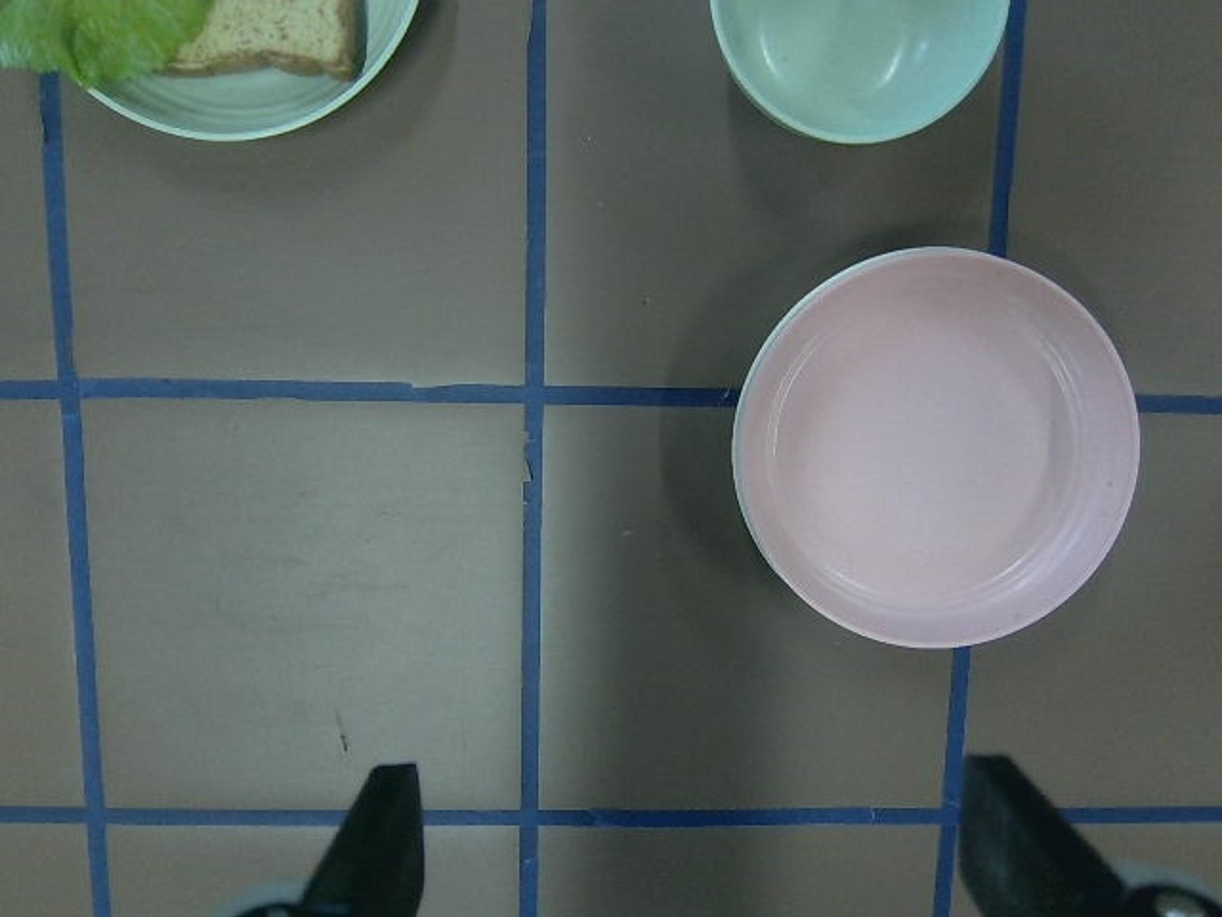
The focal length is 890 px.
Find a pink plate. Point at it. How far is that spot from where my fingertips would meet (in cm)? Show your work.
Where the fingertips would meet: at (684, 779), depth ≈ 16.0 cm
Pink plate: at (940, 444), depth ≈ 47.3 cm
Ahead = object depth − fingertip depth = 47.3 − 16.0 = 31.3 cm
Right of the fingertips ≈ 16.1 cm
Down from the fingertips ≈ -6.7 cm
Straight-line distance = √(ahead² + right² + down²) = √(31.3² + 16.1² + (-6.7)²) = 35.8 cm
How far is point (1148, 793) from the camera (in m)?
0.513
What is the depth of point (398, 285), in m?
0.458
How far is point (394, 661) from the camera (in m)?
0.486
